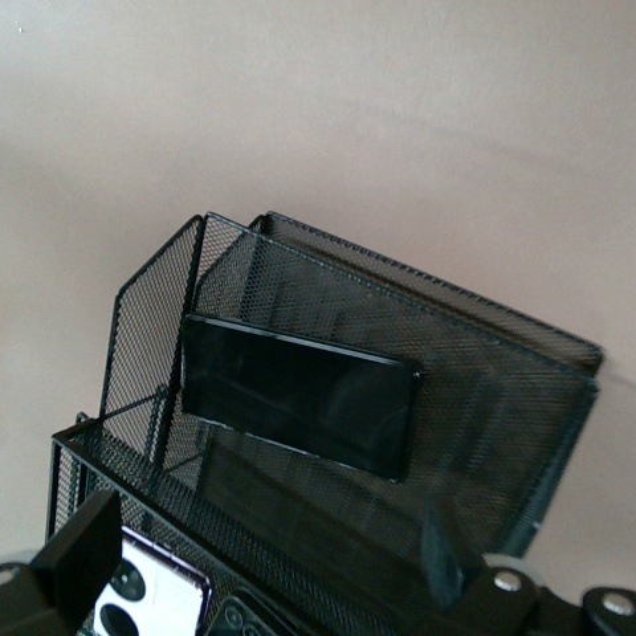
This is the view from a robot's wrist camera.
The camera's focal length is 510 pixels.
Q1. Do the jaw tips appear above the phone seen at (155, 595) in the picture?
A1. yes

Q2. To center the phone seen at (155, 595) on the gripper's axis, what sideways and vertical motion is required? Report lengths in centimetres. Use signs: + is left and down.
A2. [+8.0, +11.9]

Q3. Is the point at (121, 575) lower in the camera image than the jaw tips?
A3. yes

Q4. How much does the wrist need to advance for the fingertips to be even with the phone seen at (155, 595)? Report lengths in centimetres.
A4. 12.6

